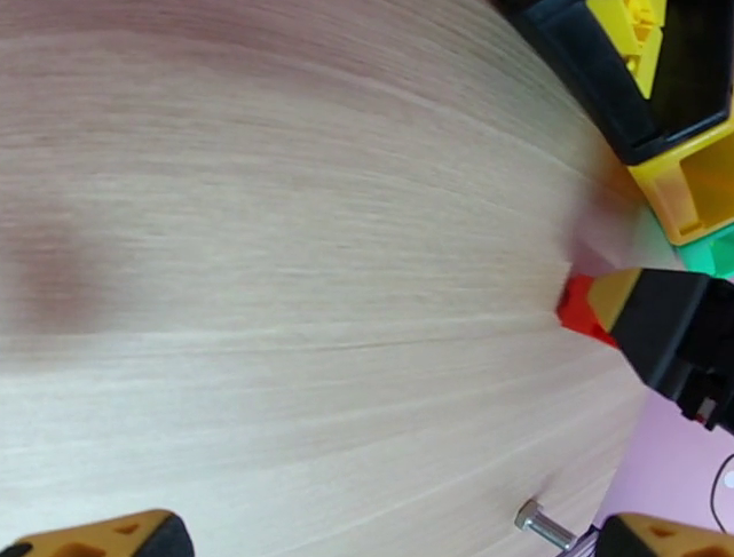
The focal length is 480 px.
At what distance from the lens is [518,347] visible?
0.245 m

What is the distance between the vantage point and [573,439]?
33.7 cm

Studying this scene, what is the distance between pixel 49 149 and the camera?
99mm

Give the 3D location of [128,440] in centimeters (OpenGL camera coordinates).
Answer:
(-7.6, -5.0, -13.2)

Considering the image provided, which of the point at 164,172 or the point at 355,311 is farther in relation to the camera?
the point at 355,311

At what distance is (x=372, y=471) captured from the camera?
8.01 inches

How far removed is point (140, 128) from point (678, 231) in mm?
312

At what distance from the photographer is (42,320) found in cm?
10.8

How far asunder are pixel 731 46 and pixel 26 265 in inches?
12.50

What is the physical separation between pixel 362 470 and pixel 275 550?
54mm

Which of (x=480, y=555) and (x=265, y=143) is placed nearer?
(x=265, y=143)

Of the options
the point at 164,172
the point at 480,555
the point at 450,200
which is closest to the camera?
the point at 164,172

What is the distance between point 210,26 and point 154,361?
0.099 meters

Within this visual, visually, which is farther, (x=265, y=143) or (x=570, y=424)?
(x=570, y=424)

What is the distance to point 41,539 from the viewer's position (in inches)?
2.55

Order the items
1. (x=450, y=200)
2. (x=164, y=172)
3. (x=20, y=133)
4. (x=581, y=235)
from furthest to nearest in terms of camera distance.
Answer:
(x=581, y=235) > (x=450, y=200) > (x=164, y=172) > (x=20, y=133)

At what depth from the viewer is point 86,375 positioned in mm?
120

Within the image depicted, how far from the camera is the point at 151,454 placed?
0.452 ft

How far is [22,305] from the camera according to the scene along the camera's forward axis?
10.4cm

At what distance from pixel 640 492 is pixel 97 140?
66.4cm

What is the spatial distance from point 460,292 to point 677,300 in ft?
0.340

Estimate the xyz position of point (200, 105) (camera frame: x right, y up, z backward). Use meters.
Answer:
(-0.046, 0.048, -0.121)

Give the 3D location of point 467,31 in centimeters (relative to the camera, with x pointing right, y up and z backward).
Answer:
(3.8, 9.8, -16.7)
